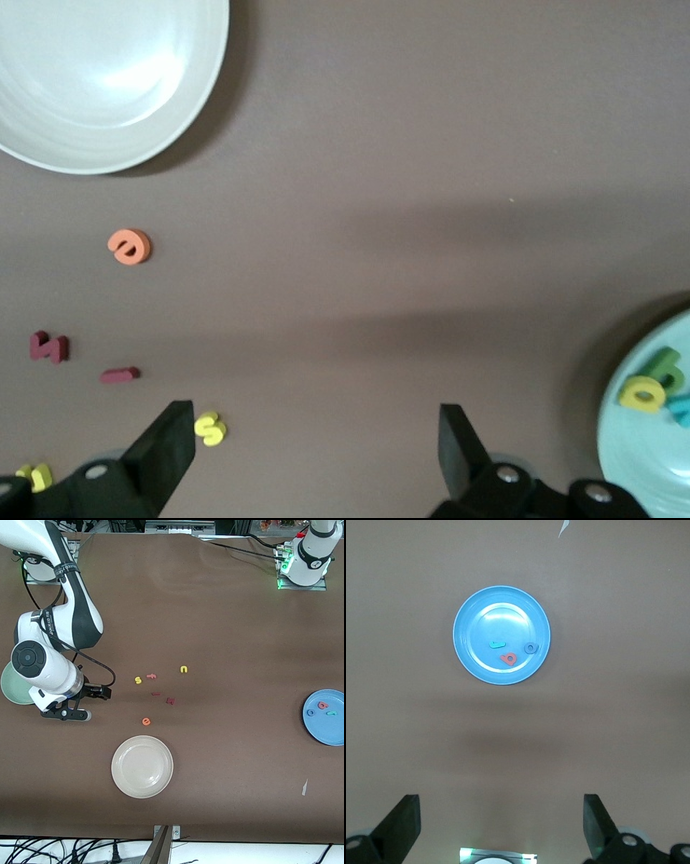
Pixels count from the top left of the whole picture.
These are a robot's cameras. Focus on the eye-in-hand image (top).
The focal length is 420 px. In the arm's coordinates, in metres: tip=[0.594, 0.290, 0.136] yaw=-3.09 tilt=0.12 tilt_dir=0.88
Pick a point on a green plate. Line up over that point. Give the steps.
Green plate: at (646, 459)
Where the gripper would land: (346, 303)
Error right in the picture: about 0.222 m
Error up in the picture: about -0.119 m
Picture right, in the arm's axes = (cos(yaw), sin(yaw)) = (cos(-3.09), sin(-3.09)) = (-0.999, -0.052)
Picture up, in the arm's axes = (-sin(yaw), cos(yaw)) = (0.052, -0.999)
Move = error right * picture right + error up * picture up = 0.222 * (-0.999, -0.052) + (-0.119) * (0.052, -0.999) = (-0.228, 0.107) m
New position = tip + move = (0.594, 0.290) + (-0.228, 0.107) = (0.366, 0.397) m
Length of the move = sqrt((-0.228)^2 + 0.107^2) = 0.252 m
Already lined up (within 0.02 m)? 0.252 >= 0.02, so no
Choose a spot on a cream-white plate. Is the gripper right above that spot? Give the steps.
Cream-white plate: at (64, 130)
Where the gripper would land: (346, 303)
Error right in the picture: about -0.183 m
Error up in the picture: about 0.122 m
Picture right, in the arm's axes = (cos(yaw), sin(yaw)) = (cos(-3.09), sin(-3.09)) = (-0.999, -0.052)
Picture up, in the arm's axes = (-sin(yaw), cos(yaw)) = (0.052, -0.999)
Move = error right * picture right + error up * picture up = -0.183 * (-0.999, -0.052) + 0.122 * (0.052, -0.999) = (0.189, -0.112) m
New position = tip + move = (0.594, 0.290) + (0.189, -0.112) = (0.783, 0.178) m
Length of the move = sqrt(0.189^2 + (-0.112)^2) = 0.220 m
Lined up (within 0.02 m)? 0.220 >= 0.02, so no
